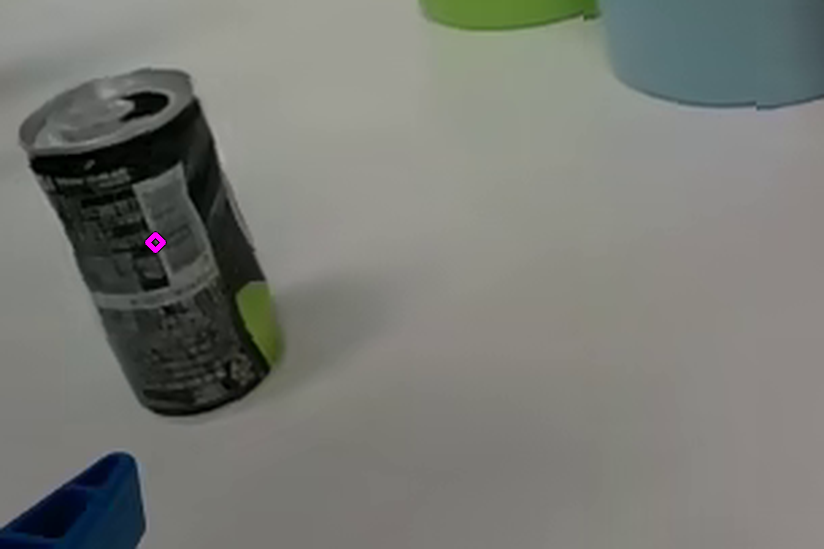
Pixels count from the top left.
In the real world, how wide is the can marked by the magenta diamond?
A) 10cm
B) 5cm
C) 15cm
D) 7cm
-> B
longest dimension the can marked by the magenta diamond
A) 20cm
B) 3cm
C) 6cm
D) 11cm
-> D
